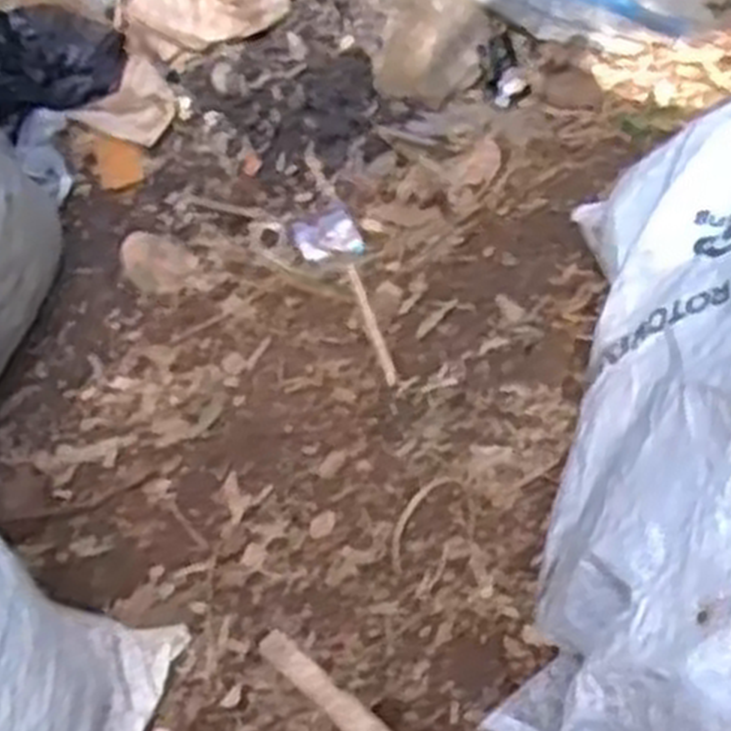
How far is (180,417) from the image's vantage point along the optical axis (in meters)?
1.209

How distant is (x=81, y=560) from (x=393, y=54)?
0.685m

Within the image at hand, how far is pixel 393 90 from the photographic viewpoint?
4.685 feet

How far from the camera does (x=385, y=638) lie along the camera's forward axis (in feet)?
3.174

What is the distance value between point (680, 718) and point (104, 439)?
80.1 cm

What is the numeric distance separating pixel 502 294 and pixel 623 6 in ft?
2.159

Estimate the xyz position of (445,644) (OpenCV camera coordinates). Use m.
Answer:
(0.064, 0.214, 0.941)

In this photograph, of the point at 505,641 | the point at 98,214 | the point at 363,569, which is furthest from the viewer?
the point at 98,214

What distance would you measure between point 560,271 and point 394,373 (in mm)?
198

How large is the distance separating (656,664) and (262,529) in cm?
60.6

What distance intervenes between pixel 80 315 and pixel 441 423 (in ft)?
1.362

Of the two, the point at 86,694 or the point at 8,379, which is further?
the point at 8,379

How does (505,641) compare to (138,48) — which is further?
(138,48)

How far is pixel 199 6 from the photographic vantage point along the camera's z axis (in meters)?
1.424

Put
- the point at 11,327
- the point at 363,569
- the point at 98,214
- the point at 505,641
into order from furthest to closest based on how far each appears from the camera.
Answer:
the point at 98,214
the point at 11,327
the point at 363,569
the point at 505,641

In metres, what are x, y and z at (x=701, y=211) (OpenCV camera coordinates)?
(0.268, -0.122, 0.916)

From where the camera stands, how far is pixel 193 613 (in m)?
1.056

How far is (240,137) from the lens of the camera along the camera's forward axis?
1.379 m

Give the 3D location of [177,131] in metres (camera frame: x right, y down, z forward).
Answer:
(-0.216, -0.273, 1.389)

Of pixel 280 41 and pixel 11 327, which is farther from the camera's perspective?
pixel 280 41

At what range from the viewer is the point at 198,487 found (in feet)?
3.775

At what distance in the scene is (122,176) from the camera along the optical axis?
1.369m

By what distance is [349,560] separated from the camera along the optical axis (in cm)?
104.3
